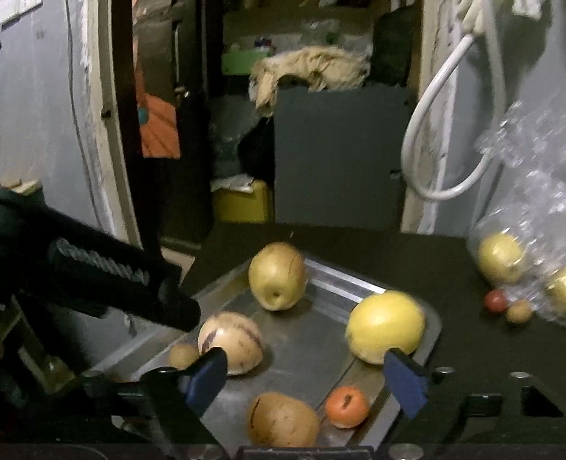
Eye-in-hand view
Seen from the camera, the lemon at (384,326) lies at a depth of 9.1 in.
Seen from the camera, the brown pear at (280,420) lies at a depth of 6.7 in.
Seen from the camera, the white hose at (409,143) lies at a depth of 20.0 in.
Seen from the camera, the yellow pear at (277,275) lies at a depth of 11.6 in.
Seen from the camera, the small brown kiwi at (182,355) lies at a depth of 9.4 in.
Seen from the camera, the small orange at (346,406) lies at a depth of 7.8 in.
